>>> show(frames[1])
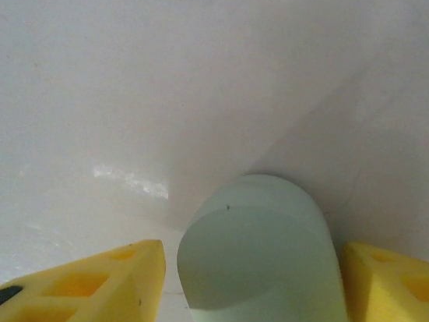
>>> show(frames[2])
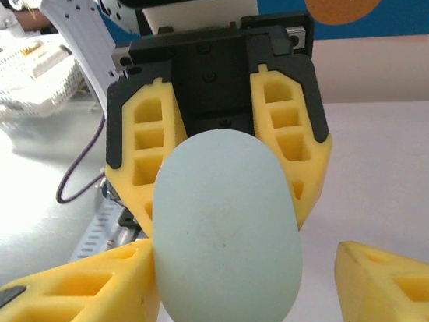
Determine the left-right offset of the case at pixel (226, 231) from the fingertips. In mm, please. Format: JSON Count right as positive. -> {"right_mm": -7}
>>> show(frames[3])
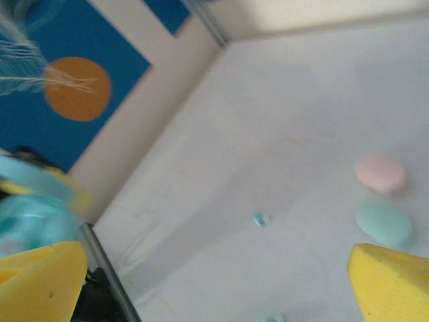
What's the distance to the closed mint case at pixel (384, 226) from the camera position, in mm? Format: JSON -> {"estimate_mm": 295}
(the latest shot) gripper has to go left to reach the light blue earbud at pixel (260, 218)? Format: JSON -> {"estimate": false}
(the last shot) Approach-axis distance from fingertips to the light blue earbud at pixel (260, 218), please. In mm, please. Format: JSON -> {"estimate_mm": 262}
